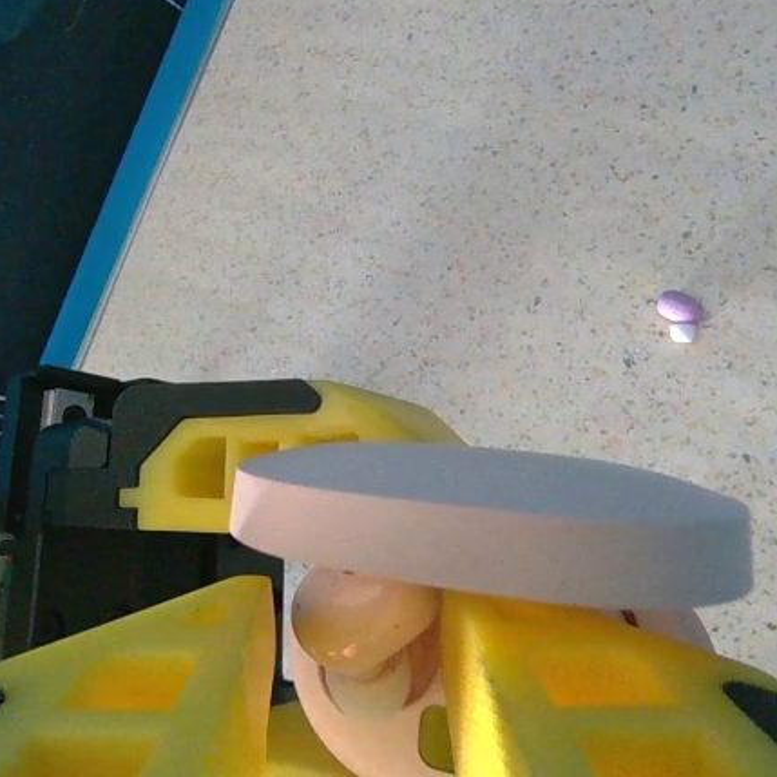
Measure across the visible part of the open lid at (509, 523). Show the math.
Real span ≈ 5.4 cm
Endpoints: (234, 490), (752, 553)
Apparent span = √((752 - 234)² + (553 - 490)²) = 522 px
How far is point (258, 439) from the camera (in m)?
0.119
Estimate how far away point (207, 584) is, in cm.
16.4
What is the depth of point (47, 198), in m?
0.678
